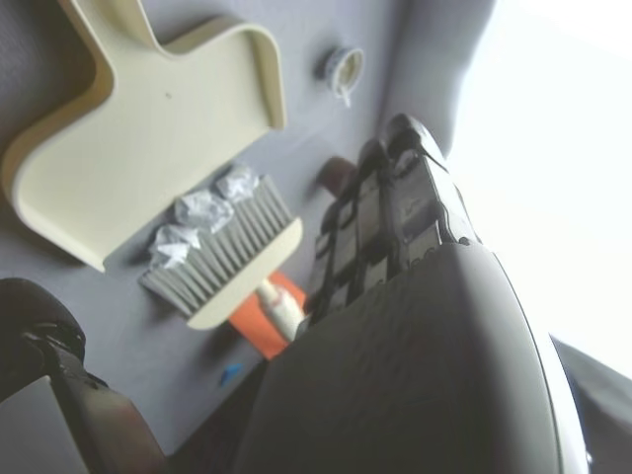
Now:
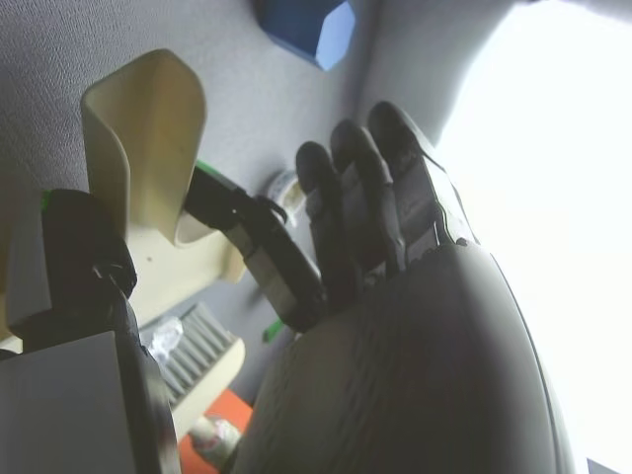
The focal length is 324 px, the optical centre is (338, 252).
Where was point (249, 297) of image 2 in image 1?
[305, 189]
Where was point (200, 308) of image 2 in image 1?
[267, 179]
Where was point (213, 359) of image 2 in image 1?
[276, 231]
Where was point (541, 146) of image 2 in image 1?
[600, 19]
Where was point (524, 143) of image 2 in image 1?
[582, 17]
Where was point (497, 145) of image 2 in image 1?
[553, 22]
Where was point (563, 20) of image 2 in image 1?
out of view
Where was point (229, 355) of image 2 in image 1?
[287, 232]
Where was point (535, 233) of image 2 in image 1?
[590, 125]
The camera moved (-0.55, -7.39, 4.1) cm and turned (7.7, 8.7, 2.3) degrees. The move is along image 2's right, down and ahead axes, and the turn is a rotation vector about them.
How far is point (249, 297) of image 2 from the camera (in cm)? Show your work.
Same point in image 1: (305, 189)
Lens distortion: small
Corrected for the turn = (305, 189) rotated by (-7.7, -8.7, -2.3) degrees = (253, 235)
Parallax in y = 235 − 297 = -62 px
Pixels from centre = 235 − 252 = -17 px
Depth = (focal length × move down − pixels from centre × move ahead) ÷ parallax = (324 × (-7.39) − (-17) × 4.1) ÷ (-62) = (-2394.36 − (-69.7)) ÷ (-62) = -2324.66 ÷ (-62) = 37.5 cm
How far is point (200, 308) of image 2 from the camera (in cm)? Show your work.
Same point in image 1: (267, 179)
Lens distortion: small
Corrected for the turn = (267, 179) rotated by (-7.7, -8.7, -2.3) degrees = (213, 225)
Parallax in y = 225 − 308 = -83 px
Pixels from centre = 225 − 252 = -27 px
Depth = (focal length × move down − pixels from centre × move ahead) ÷ parallax = (324 × (-7.39) − (-27) × 4.1) ÷ (-83) = (-2394.36 − (-110.7)) ÷ (-83) = -2283.66 ÷ (-83) = 27.5 cm
